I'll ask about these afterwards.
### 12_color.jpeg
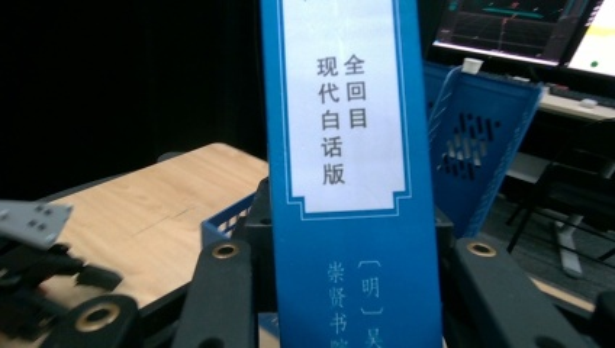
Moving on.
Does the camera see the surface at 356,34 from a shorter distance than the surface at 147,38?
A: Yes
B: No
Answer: A
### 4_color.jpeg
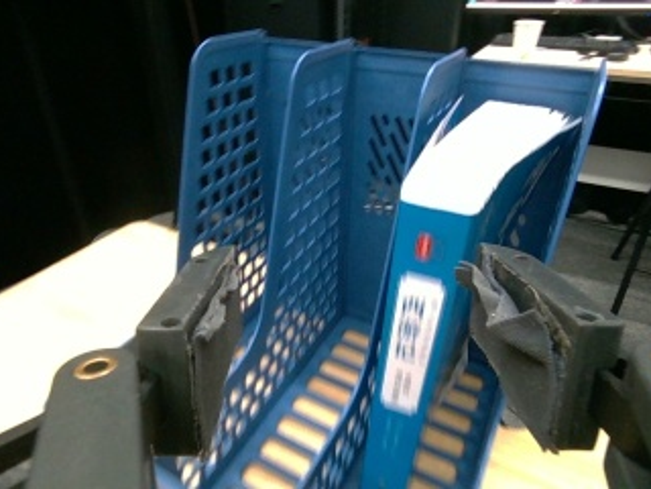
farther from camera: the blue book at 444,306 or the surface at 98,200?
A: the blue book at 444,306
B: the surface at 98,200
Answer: B
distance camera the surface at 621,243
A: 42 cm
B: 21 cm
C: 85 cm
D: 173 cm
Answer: D
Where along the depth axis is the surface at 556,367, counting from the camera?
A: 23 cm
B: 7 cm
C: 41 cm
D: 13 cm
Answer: B
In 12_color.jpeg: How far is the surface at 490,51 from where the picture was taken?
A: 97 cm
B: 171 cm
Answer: B
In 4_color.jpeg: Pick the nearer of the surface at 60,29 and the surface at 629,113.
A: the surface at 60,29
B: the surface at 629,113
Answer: A
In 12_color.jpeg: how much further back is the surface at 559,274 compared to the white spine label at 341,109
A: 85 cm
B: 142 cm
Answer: B
